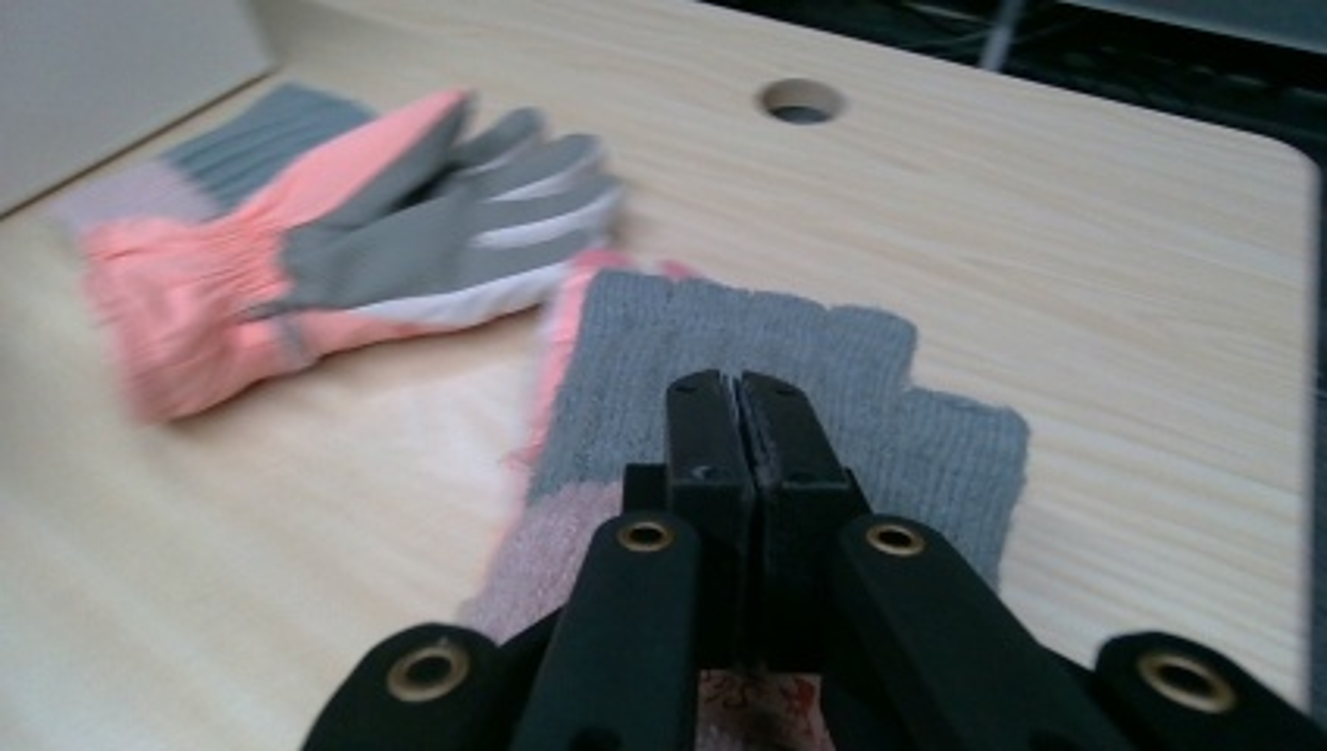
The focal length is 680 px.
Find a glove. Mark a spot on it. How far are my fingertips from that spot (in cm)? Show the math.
Where the fingertips would meet: pixel (716, 415), depth ≈ 11.2 cm
Glove: pixel (408, 236), depth ≈ 27.2 cm
Ahead = object depth - fingertip depth = 27.2 - 11.2 = 16.0 cm
Right of the fingertips ≈ -11.0 cm
Down from the fingertips ≈ -6.2 cm
Straight-line distance = √(ahead² + right² + down²) = √(16.0² + (-11.0)² + (-6.2)²) = 20.4 cm
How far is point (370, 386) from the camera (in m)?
0.270
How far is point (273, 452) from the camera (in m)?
0.252
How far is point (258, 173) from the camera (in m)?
0.342
